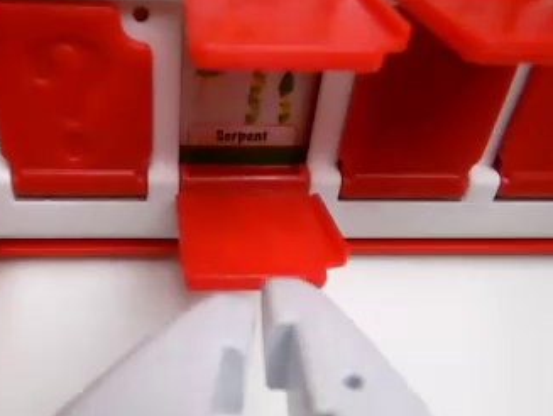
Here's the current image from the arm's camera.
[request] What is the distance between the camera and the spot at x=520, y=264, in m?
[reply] Close to 0.145 m.
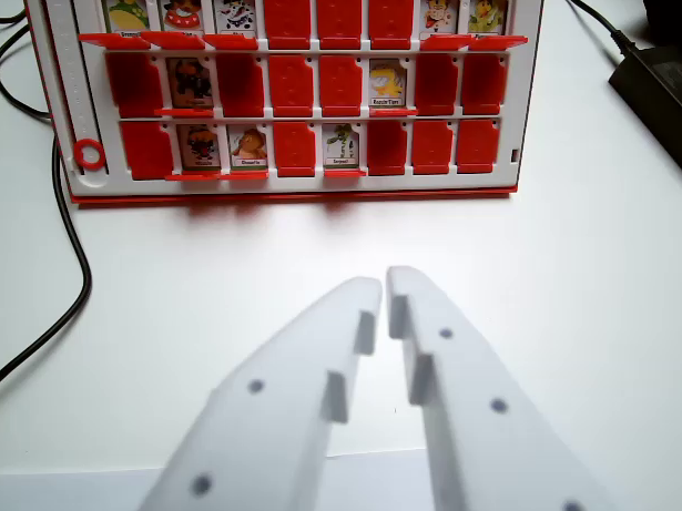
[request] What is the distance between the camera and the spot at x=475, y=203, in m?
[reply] Close to 0.284 m.
